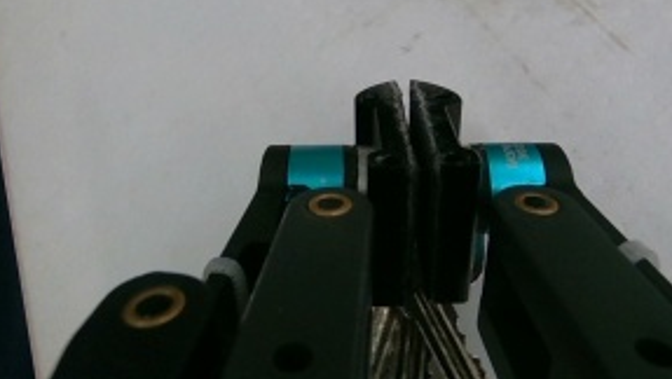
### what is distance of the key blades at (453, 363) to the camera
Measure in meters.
I'd estimate 0.090 meters.

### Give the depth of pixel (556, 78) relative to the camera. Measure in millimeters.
I'd say 123 millimeters.

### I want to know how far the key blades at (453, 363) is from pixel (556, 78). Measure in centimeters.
approx 7.5 centimeters

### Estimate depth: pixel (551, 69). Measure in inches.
Pixel (551, 69) sits about 4.9 inches away.

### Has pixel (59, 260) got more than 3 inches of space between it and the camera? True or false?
True

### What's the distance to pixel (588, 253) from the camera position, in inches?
Around 2.5 inches.

